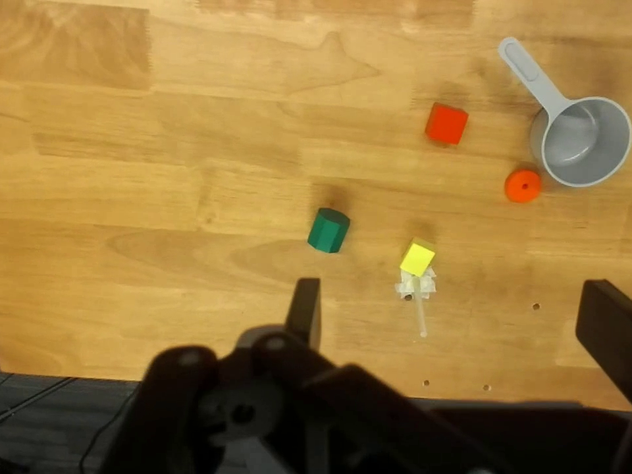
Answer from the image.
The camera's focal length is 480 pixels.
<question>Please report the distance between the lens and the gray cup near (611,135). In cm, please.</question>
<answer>Approximately 48.9 centimetres.</answer>
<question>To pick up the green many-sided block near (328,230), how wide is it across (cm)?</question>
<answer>Approximately 3.7 centimetres.</answer>
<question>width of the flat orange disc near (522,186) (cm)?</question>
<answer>Approximately 4.1 centimetres.</answer>
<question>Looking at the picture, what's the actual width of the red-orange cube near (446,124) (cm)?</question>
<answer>Approximately 3.8 centimetres.</answer>
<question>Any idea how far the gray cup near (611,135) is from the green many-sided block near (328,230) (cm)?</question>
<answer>Approximately 30.4 centimetres.</answer>
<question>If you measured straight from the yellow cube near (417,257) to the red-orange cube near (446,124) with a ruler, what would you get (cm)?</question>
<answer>Approximately 14.7 centimetres.</answer>
